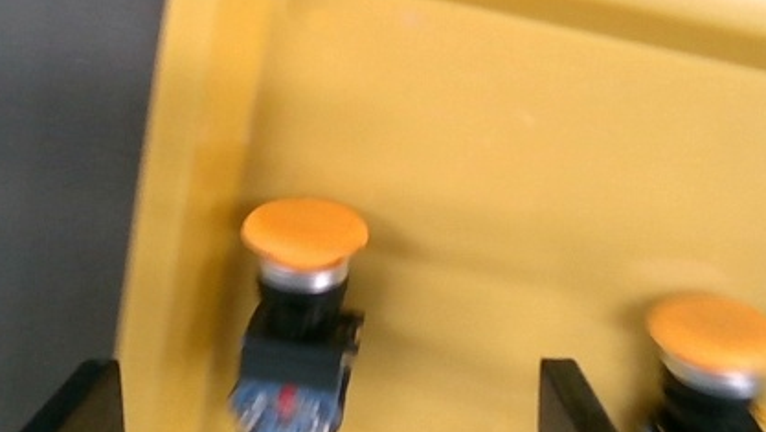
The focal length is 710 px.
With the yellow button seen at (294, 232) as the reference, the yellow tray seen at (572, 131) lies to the right in the picture.
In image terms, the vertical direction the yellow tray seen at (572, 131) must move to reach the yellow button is down.
